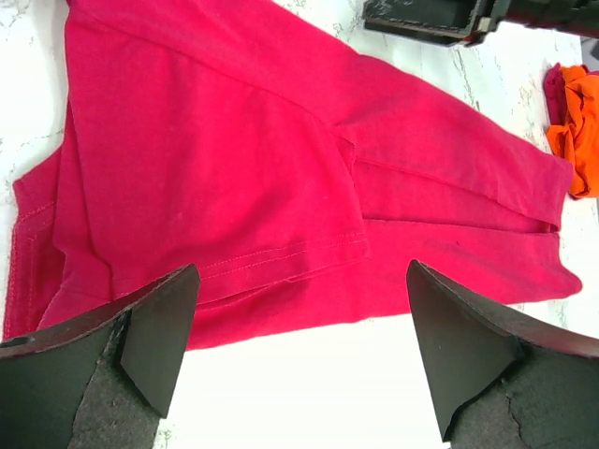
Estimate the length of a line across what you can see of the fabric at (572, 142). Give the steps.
Real span ≈ 20.0 cm
Edges: (572, 66), (572, 195)
Apparent span = 195 − 66 = 129 px
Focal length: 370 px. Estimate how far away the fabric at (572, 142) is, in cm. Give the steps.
Distance from the camera = focal length × real span / apparent span = 370 × 20.0 / 129 = 57.4 cm
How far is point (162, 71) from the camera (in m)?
0.217
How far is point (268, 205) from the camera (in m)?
0.246
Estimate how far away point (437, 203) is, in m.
0.379
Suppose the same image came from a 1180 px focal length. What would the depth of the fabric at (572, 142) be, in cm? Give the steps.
Distance from the camera = focal length × real span / apparent span = 1180 × 20.0 / 129 = 182.9 cm
